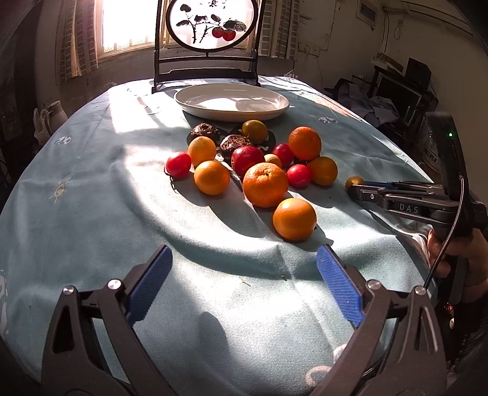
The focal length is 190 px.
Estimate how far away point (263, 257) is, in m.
0.14
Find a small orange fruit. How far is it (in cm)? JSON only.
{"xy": [210, 176], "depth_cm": 18.4}
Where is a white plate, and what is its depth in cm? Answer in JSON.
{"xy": [217, 100], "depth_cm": 41.5}
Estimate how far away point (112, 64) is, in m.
0.76
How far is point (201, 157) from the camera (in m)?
0.22
